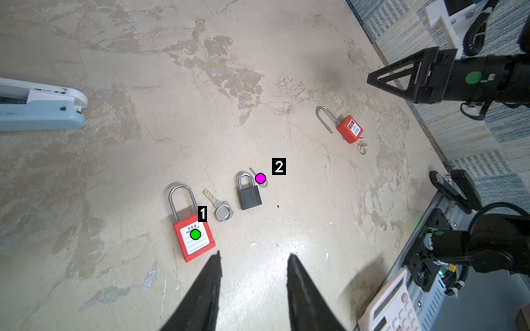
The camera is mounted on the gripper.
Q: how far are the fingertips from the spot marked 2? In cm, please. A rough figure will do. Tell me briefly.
Distance is 21cm.

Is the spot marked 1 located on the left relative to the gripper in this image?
Yep

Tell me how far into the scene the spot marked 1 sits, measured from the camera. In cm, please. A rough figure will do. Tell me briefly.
Its depth is about 23cm.

